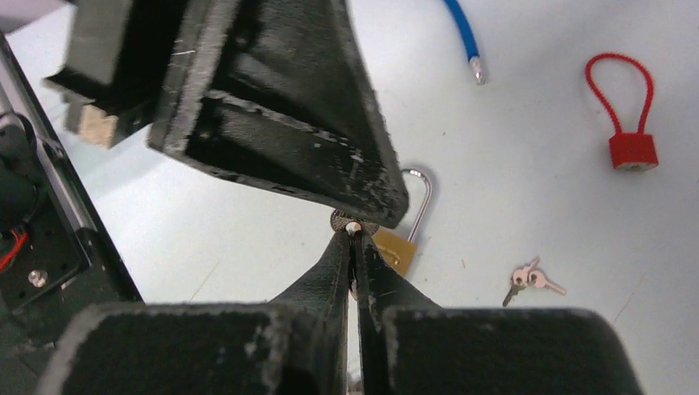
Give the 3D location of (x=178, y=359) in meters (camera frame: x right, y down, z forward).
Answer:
(-0.015, 0.014, 0.032)

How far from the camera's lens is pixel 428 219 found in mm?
339

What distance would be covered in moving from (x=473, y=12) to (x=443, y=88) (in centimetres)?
11.3

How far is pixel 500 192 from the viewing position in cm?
34.3

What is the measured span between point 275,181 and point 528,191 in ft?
0.959

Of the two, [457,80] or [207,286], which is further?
[457,80]

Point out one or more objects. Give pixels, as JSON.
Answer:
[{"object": "small silver key", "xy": [351, 223]}, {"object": "red cable lock", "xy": [629, 147]}]

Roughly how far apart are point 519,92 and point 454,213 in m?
0.152

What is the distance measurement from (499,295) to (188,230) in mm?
285

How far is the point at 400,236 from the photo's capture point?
335 mm

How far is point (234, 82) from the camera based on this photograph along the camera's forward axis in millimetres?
106

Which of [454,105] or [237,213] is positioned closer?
[237,213]

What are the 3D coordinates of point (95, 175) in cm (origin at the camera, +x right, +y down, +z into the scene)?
(-25.9, -2.3, 38.0)

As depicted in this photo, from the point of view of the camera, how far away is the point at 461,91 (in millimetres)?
385

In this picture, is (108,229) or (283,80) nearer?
(283,80)

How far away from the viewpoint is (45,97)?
0.421 m

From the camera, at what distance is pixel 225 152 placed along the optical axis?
4.46 inches

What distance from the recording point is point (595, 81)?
0.378 m
